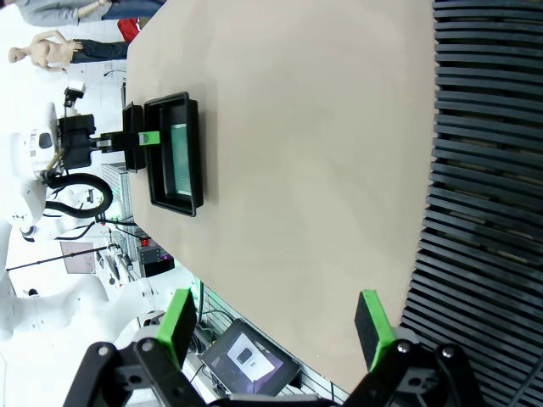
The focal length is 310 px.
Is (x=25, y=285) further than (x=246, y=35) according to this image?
Yes

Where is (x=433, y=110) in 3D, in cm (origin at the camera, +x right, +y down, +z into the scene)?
(11.8, -7.4, 19.2)

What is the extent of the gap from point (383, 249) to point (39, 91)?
11.855 feet

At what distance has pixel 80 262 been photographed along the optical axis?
2603 mm

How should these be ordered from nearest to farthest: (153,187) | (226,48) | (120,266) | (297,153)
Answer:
(297,153)
(226,48)
(153,187)
(120,266)

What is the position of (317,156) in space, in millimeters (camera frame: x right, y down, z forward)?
(45, -54, 290)

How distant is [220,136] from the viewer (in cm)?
42.8

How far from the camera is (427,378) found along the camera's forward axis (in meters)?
0.09

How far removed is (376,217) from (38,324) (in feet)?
2.92

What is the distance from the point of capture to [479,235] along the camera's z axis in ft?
0.53

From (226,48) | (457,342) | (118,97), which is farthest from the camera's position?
(118,97)

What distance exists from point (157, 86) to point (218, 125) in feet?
1.00

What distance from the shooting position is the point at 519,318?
13.7 cm

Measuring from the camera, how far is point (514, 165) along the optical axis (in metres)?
0.14

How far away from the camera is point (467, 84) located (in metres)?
0.15

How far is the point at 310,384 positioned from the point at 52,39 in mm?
3302

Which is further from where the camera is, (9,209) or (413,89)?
(9,209)

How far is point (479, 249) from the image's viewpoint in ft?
0.53

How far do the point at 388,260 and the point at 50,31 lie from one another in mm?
3291

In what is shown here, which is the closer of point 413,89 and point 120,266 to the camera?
point 413,89

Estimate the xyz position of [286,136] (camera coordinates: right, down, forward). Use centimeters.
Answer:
(1.6, -8.1, 32.0)

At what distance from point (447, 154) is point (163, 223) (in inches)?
25.40

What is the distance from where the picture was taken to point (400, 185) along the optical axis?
0.23 m
